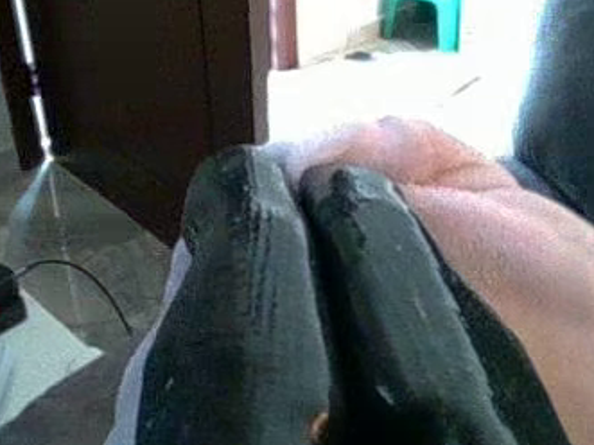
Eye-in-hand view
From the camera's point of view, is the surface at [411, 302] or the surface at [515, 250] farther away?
surface at [515, 250]
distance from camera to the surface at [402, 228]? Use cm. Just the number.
8
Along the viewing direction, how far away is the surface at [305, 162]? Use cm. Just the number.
10
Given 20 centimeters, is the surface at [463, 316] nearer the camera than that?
Yes
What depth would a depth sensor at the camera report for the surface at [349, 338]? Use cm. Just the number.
6
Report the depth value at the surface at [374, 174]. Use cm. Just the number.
9
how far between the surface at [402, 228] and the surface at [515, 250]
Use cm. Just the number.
4
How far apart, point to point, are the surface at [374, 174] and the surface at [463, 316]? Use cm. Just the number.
3
